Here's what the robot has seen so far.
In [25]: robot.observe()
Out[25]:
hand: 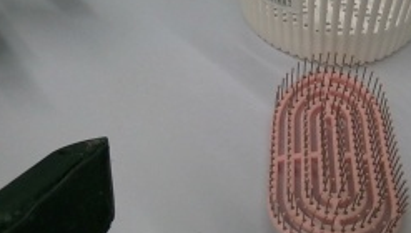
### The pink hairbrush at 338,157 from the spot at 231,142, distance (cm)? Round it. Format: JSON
{"answer_cm": 7}

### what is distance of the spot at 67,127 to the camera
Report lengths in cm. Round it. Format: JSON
{"answer_cm": 27}

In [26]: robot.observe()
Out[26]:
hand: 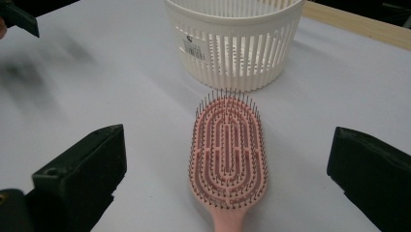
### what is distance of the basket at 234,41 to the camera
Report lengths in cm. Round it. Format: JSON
{"answer_cm": 20}

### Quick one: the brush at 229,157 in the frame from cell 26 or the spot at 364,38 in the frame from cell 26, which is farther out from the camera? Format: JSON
{"answer": "spot at 364,38 in the frame from cell 26"}

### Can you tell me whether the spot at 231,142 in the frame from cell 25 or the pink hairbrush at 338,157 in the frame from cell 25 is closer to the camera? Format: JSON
{"answer": "pink hairbrush at 338,157 in the frame from cell 25"}

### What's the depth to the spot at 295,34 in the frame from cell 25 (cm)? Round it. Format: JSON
{"answer_cm": 25}

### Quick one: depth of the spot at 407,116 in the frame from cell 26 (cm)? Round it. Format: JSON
{"answer_cm": 22}

